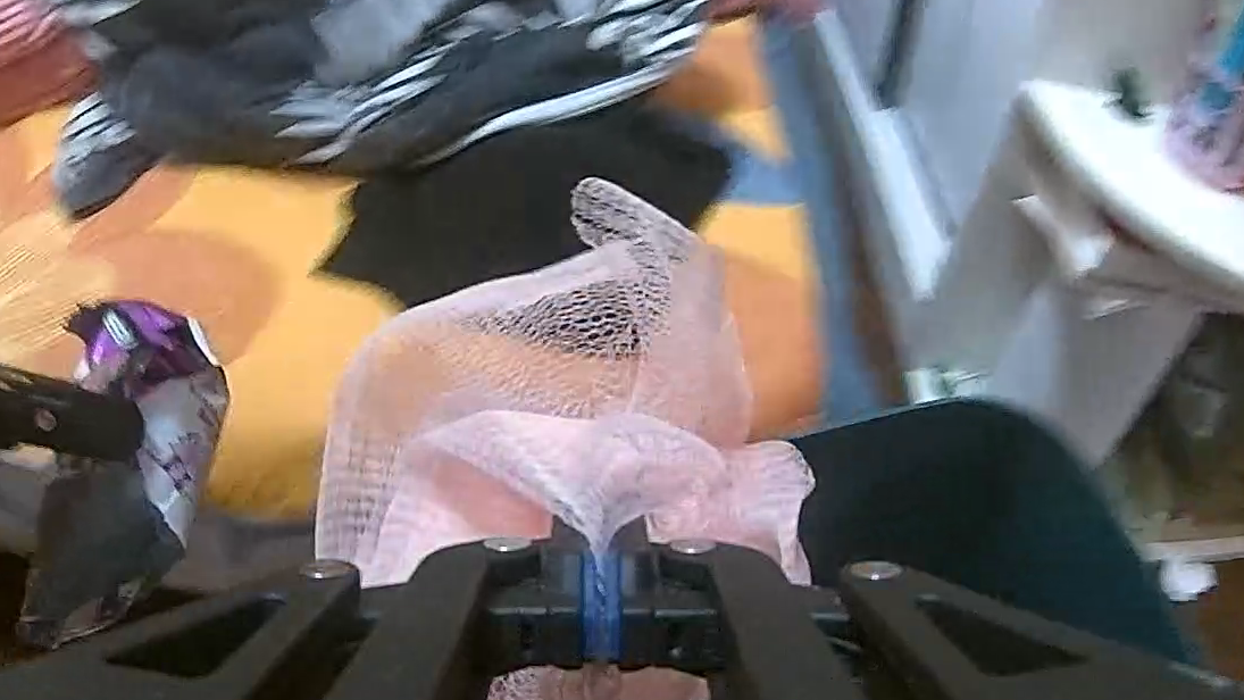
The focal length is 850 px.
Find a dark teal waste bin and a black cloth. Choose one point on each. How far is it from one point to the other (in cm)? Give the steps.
Dark teal waste bin: at (959, 491), depth ≈ 42.8 cm
Black cloth: at (454, 225), depth ≈ 52.1 cm
Difference across the image ≈ 32.5 cm
Depth difference = 52.1 - 42.8 = 9.3 cm
Distance = √(difference across the image² + depth difference²) = √(32.5² + 9.3²) = 33.8 cm
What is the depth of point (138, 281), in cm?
51.5
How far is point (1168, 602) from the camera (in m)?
0.310
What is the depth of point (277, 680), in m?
0.067
